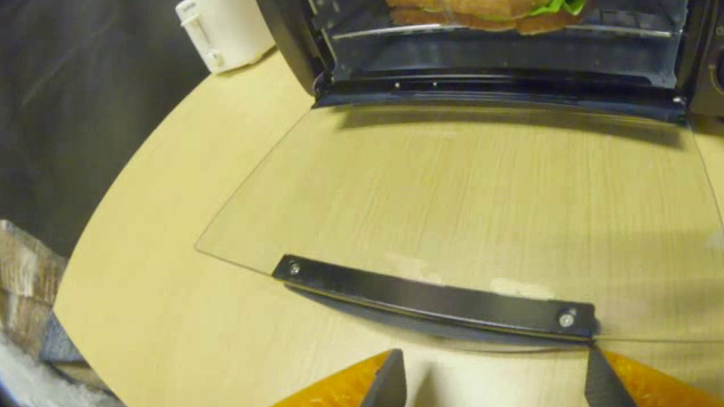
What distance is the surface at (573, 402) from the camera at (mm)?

Approximately 117 millimeters.

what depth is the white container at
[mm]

Approximately 427 millimeters.

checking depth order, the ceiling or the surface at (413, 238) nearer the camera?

I'd need a view that shows the ceiling, and this one doesn't.

